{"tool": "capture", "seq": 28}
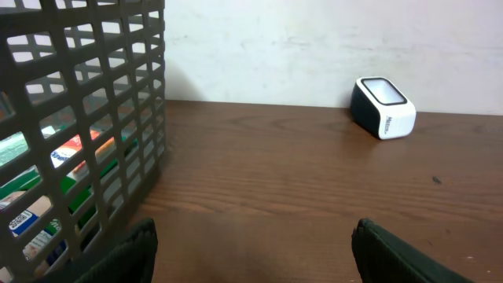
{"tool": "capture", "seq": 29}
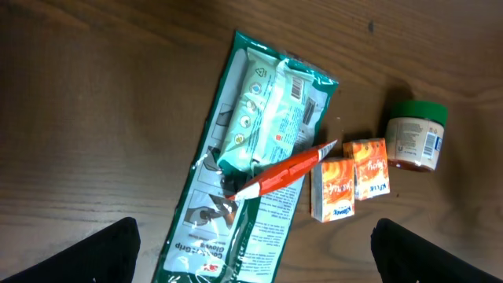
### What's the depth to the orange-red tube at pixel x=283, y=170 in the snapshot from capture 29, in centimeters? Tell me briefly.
Approximately 26.6 cm.

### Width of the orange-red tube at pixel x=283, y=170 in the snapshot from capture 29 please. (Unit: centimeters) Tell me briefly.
Something like 2.7 cm.

